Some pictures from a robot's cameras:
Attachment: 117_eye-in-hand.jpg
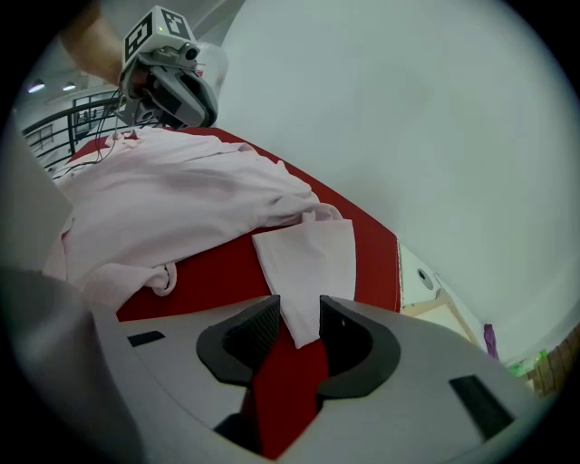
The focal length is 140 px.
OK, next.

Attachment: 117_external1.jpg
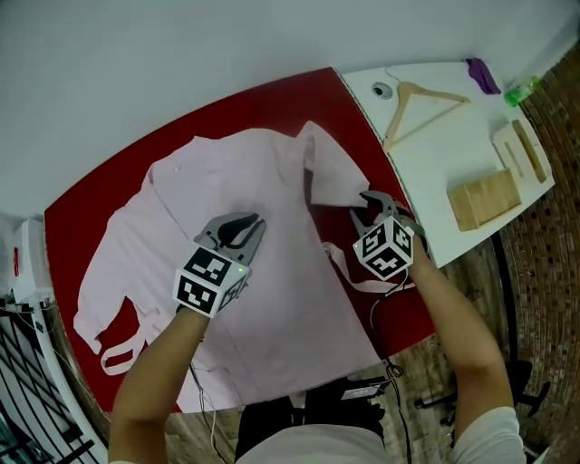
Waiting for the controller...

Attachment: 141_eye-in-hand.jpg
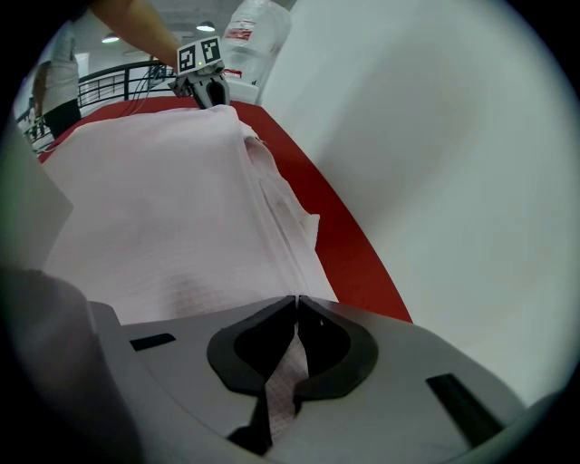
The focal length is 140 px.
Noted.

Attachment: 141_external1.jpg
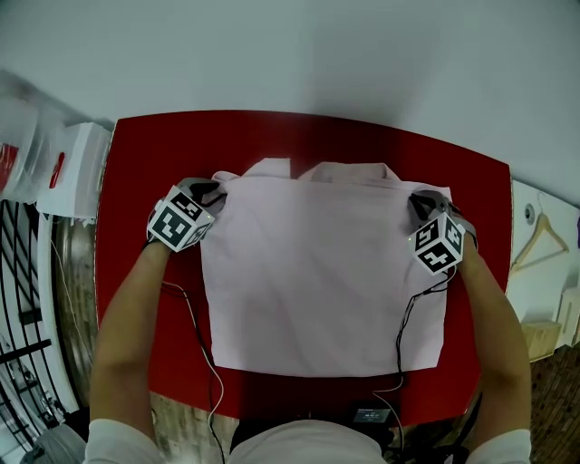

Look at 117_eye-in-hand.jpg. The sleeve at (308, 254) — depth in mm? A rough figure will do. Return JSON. {"answer_mm": 172}
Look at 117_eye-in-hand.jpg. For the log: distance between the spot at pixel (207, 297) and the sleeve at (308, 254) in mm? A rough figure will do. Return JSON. {"answer_mm": 122}
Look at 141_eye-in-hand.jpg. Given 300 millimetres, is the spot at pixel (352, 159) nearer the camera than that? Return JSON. {"answer": true}
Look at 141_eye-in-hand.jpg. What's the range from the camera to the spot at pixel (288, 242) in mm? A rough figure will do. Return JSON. {"answer_mm": 131}
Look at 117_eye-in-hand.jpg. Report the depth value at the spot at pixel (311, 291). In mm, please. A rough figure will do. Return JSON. {"answer_mm": 136}
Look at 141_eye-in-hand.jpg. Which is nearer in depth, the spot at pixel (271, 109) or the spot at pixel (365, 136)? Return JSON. {"answer": "spot at pixel (365, 136)"}
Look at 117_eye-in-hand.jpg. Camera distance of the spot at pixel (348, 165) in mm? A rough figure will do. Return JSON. {"answer_mm": 412}
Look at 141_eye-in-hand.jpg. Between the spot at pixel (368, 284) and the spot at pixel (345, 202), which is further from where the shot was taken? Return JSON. {"answer": "spot at pixel (345, 202)"}
